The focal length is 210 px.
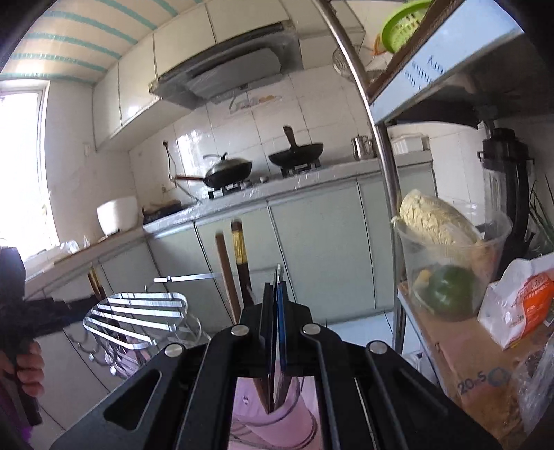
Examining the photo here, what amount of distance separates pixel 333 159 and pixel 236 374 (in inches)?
55.49

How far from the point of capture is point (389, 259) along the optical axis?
2.872 ft

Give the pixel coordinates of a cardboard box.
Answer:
(474, 353)

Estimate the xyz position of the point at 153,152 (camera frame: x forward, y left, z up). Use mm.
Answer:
(1512, 1042, 707)

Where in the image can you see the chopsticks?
[229,273]

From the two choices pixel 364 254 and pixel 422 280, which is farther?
pixel 364 254

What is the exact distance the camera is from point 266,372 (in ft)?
0.22

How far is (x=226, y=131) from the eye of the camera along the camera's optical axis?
1374 mm

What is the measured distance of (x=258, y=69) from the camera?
3.434 feet

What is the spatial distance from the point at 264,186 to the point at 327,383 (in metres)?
0.87

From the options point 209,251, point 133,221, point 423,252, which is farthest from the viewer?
point 133,221

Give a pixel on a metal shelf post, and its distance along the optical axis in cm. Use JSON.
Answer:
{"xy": [388, 194], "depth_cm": 39.1}

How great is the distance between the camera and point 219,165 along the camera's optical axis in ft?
3.77

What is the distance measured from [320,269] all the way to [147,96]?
4.890 ft

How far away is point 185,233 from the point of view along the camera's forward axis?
1.03 metres

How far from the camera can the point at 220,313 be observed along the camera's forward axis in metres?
1.14

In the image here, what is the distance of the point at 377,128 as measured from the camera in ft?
1.15

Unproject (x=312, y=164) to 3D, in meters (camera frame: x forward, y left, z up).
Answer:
(1.059, -0.190, 0.371)

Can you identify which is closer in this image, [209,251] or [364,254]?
[364,254]

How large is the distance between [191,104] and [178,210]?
80.6 cm

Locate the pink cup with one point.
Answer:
(274, 415)
